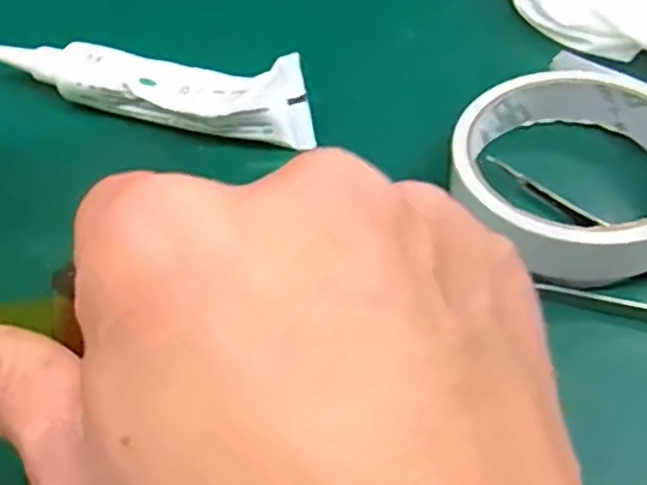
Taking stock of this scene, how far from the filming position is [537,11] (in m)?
0.323

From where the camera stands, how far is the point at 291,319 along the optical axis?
0.097m

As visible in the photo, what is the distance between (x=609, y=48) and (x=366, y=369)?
267 mm

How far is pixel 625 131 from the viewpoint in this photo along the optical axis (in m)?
0.287

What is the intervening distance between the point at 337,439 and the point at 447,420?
0.058ft

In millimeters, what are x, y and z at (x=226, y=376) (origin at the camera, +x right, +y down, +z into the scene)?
(-13, 18, 94)

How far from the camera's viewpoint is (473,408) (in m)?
0.106

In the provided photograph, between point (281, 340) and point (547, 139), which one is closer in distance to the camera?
point (281, 340)

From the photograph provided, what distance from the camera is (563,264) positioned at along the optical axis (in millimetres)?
251

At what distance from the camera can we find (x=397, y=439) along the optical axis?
0.096 metres

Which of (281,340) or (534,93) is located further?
(534,93)

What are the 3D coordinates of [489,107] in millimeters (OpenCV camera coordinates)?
(65, -53, 279)

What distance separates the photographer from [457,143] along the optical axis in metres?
0.265

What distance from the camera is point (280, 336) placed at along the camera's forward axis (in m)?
0.096

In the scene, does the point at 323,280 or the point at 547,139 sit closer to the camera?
the point at 323,280

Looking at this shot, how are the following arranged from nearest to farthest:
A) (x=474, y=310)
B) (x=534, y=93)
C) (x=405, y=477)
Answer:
(x=405, y=477) < (x=474, y=310) < (x=534, y=93)

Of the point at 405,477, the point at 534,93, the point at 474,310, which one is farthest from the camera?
the point at 534,93

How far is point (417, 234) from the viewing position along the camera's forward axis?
4.44 inches

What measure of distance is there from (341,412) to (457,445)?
1.9cm

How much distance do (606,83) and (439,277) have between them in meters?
0.200

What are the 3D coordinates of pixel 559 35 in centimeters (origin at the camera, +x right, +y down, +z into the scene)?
(10.5, -9.2, 31.9)
